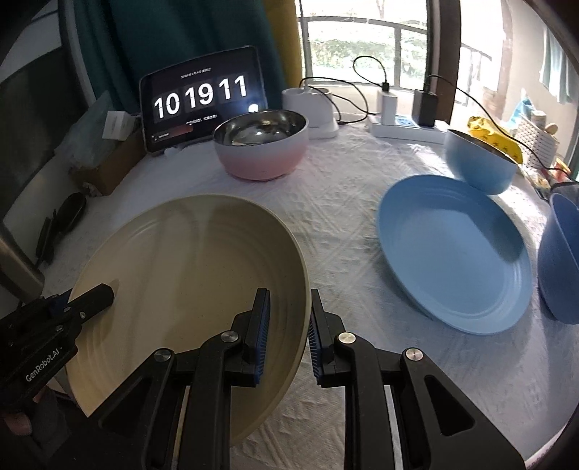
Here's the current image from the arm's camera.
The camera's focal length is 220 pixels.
The straight-line distance between the tablet clock at pixel 203,97 and the matching blue plate at pixel 452,253 is 45.0 cm.
Comparing how far point 331,48 and the tablet clock at pixel 203,97 are from the camera, the nearer is the tablet clock at pixel 203,97.
Measured from the camera, the matching blue plate at pixel 452,253 is 17.7 cm away.
The segment joining the bench at pixel 344,202 and the steel-lined pink bowl at pixel 261,148 has a length of 10.7 cm.
When point 373,271 and the steel-lined pink bowl at pixel 261,148 are compared by camera distance, the farther is the steel-lined pink bowl at pixel 261,148.
The camera sees the bench at pixel 344,202 at a depth of 24.0 cm.
Seen from the camera, point 270,153 lies at a depth of 22.1 cm.
